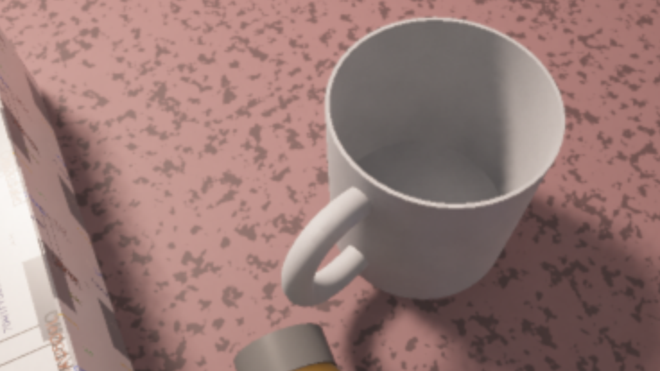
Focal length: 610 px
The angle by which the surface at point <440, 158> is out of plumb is 90°.
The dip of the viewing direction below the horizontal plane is 59°.
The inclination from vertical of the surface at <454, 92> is 1°.
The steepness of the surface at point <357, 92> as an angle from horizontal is 89°.
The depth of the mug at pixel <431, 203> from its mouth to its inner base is 7 cm.
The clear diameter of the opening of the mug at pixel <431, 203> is 7 cm.
